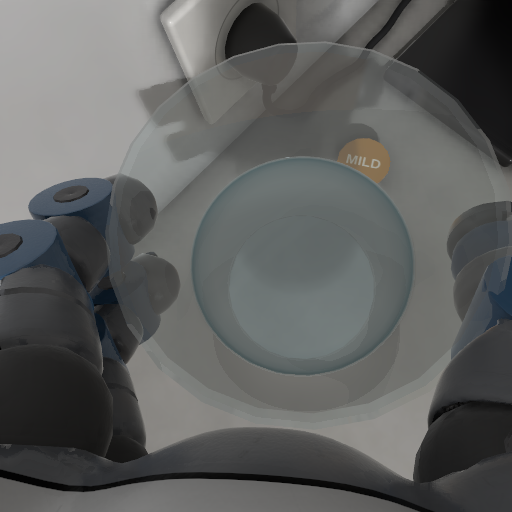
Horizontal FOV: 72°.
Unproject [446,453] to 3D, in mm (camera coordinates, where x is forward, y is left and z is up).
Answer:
(53, -29, -30)

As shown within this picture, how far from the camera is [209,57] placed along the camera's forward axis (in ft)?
0.627

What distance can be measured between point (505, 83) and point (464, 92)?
3.0cm

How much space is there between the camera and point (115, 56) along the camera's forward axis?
0.162 m

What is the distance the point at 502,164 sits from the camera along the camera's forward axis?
261mm

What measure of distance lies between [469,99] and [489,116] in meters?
0.019

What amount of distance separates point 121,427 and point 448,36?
13.51 inches

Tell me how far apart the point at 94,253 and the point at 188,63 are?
140mm

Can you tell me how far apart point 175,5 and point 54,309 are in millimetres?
158

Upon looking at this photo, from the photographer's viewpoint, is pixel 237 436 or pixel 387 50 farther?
pixel 387 50

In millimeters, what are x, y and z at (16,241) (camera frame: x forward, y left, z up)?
(73, 50, 3)

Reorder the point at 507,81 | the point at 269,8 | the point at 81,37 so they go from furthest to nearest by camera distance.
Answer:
1. the point at 507,81
2. the point at 269,8
3. the point at 81,37

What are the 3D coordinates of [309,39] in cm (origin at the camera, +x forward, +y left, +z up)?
(26.9, -4.1, 16.5)

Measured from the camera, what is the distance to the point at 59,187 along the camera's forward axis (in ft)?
0.318

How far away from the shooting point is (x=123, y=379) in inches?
3.48

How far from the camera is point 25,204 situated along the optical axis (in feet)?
0.604

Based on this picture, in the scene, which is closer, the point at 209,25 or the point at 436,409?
the point at 436,409

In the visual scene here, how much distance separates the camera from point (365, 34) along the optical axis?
0.985 feet

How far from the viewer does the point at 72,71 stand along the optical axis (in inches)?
5.98

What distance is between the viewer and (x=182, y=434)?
253mm

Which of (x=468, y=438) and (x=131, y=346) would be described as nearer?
(x=468, y=438)

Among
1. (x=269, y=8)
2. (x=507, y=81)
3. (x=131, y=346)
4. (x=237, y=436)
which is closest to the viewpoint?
(x=237, y=436)
